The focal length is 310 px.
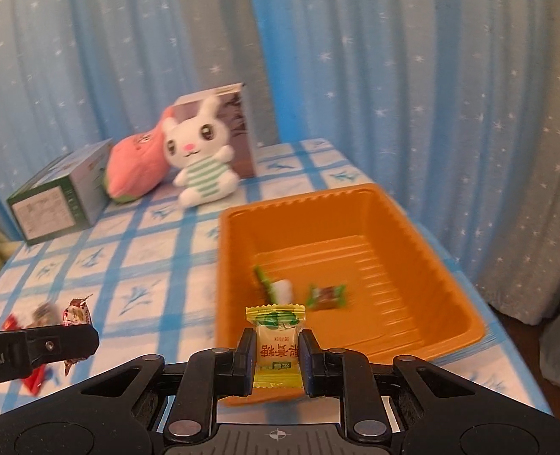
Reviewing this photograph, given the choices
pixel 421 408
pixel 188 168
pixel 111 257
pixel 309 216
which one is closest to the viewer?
pixel 421 408

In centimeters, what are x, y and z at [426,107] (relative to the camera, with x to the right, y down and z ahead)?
(36.1, -30.7, 69.3)

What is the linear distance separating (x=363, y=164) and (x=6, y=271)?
0.933 m

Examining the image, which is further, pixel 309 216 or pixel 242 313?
pixel 309 216

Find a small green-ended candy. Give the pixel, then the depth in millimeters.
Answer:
(327, 295), 334 millimeters

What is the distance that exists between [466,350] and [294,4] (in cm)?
79.9

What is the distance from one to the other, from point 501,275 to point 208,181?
45.65 inches

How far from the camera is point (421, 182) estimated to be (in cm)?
81.0

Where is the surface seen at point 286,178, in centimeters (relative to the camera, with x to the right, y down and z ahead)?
(1.2, -9.8, 62.9)

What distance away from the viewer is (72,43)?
0.689 meters

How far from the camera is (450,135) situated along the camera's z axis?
2.506ft

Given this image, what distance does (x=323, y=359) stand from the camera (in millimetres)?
96

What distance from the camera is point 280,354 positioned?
13.4 cm

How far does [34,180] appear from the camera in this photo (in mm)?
578

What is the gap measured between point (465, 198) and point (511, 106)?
0.333 metres

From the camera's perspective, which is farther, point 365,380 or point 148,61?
point 148,61

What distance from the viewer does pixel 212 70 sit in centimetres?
69.7

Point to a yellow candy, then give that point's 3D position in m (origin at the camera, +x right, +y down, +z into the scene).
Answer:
(277, 341), at (-0.001, 0.051, 0.137)

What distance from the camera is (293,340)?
137 millimetres

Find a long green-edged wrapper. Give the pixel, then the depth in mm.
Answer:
(265,284), 338 mm
